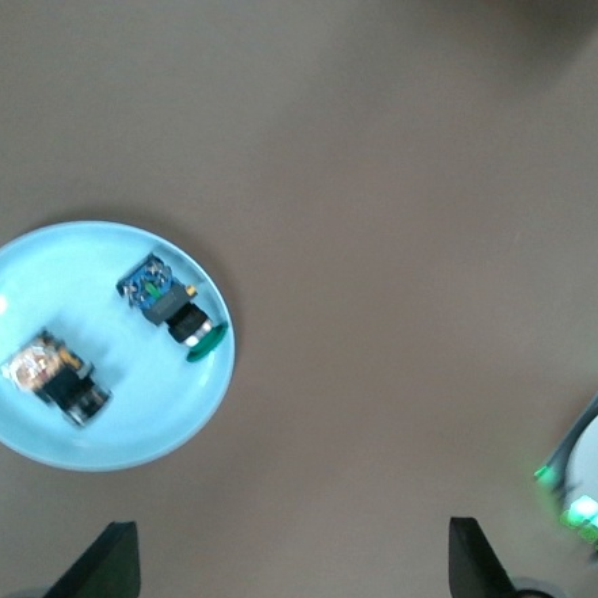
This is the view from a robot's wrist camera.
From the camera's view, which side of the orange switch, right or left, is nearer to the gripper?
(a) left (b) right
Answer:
(b)
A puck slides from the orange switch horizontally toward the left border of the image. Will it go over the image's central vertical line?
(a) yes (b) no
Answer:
(b)
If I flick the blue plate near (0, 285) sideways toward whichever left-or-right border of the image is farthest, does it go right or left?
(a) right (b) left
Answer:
(a)
